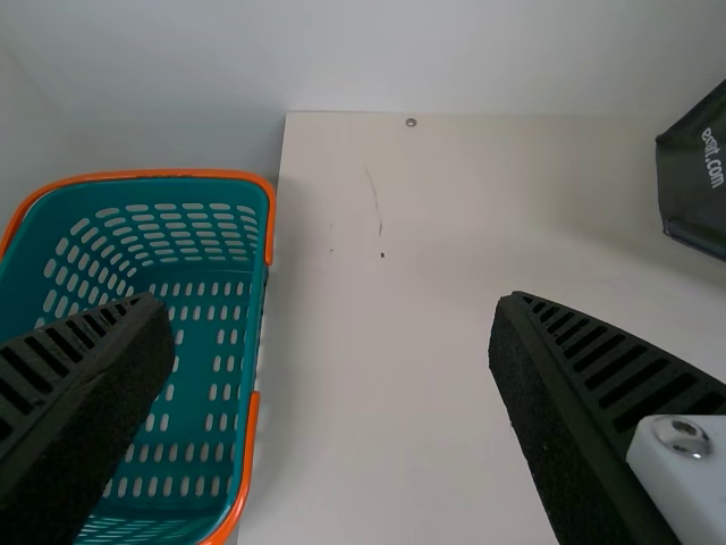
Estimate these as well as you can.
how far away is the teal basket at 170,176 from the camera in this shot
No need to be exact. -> about 50cm
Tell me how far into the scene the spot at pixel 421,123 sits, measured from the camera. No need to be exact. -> about 60cm
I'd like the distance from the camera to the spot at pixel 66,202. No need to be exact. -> about 49cm
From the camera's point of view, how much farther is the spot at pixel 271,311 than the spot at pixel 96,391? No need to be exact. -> about 39cm
